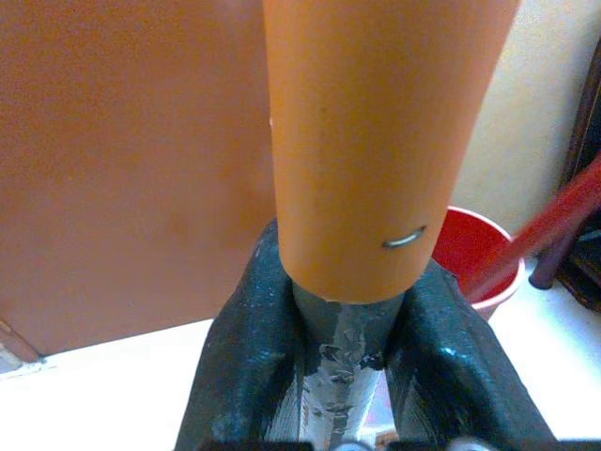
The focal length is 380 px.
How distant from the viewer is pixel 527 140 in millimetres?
811

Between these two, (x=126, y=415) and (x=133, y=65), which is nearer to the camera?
(x=133, y=65)

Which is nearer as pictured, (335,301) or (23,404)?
(335,301)

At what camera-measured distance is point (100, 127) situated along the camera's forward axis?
58.2 cm

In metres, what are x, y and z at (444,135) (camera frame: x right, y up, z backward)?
(0.021, 0.014, -0.057)

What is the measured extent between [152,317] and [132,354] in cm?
10.1

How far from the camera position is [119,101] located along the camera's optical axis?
565mm

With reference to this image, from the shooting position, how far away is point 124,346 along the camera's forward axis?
901mm

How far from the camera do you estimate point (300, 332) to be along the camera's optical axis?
0.227 ft

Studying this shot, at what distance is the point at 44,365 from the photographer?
0.88 m

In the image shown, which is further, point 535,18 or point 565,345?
point 565,345

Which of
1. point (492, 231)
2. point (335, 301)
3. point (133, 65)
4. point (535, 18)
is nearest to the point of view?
point (335, 301)

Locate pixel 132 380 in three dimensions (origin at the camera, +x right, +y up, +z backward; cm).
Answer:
(-37.9, -33.8, -84.3)

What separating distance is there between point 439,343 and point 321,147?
3.6 centimetres

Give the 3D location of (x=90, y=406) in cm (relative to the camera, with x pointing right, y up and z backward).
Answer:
(-45.0, -37.7, -80.4)

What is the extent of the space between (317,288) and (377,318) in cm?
1.2

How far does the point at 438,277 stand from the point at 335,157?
0.03 meters

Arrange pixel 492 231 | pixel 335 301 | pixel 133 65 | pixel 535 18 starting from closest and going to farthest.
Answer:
pixel 335 301
pixel 133 65
pixel 535 18
pixel 492 231

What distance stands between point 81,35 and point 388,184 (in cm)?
59.1

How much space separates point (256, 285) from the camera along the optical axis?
0.07 meters

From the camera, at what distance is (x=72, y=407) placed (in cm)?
80.4

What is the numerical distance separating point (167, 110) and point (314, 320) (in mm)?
597

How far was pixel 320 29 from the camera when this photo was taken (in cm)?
5.1
